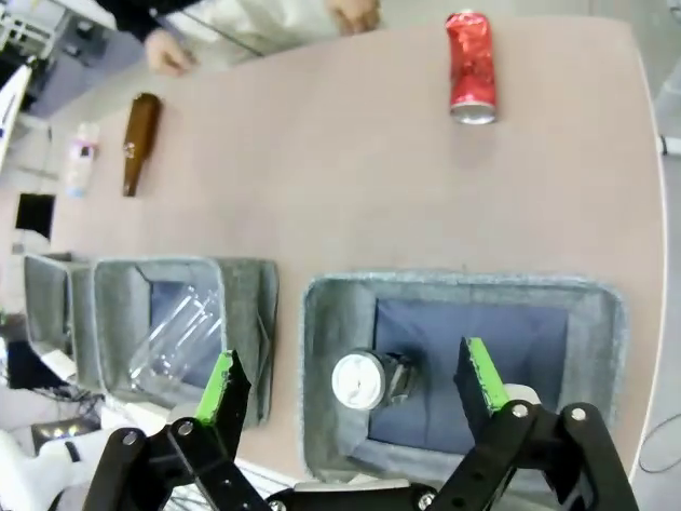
please estimate depth for point (86, 64)
Use cm. Leave out the unit.
Answer: 236.9
Which object has the greater depth, point (446, 493) or point (520, 352)?
Answer: point (520, 352)
Give me the range from the camera to point (448, 143). Use cm. Leave out the unit.
Answer: 41.3
Estimate the real-world distance between point (520, 352) and point (446, 493). Use cm. Leave out the unit.
Answer: 32.1
